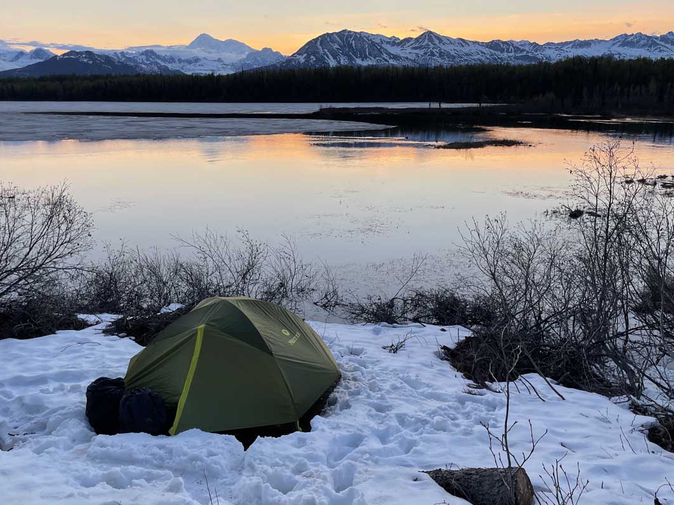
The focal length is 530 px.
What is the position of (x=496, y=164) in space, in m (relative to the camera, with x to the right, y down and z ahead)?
(7.44, -4.12, 24.93)

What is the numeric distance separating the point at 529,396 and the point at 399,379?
1.63 m

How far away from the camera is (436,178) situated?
70.8 feet

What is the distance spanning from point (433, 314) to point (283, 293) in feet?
9.97

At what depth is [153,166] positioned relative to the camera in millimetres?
23578

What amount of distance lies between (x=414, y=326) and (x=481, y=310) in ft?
4.39

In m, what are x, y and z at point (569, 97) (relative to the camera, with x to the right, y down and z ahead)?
(32.14, -21.46, 74.03)

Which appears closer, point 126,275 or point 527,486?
point 527,486

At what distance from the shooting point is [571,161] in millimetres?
25267

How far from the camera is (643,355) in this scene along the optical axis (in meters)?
7.83

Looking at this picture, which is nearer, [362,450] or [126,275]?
[362,450]

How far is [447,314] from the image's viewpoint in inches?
394

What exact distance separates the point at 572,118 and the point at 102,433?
60622 millimetres

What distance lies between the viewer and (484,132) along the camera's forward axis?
130ft

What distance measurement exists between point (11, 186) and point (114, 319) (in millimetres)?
10874

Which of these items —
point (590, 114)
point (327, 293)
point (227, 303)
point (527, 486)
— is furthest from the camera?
point (590, 114)

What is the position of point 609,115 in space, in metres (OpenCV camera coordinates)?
(30.32, -15.24, 59.73)

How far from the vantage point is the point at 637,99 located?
67593 mm

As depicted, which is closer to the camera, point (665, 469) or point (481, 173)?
point (665, 469)

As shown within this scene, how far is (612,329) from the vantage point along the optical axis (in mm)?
8424

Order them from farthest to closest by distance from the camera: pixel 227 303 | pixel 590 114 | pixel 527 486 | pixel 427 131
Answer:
pixel 590 114 > pixel 427 131 > pixel 227 303 > pixel 527 486

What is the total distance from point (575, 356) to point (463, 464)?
367cm

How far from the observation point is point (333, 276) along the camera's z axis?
11447 mm
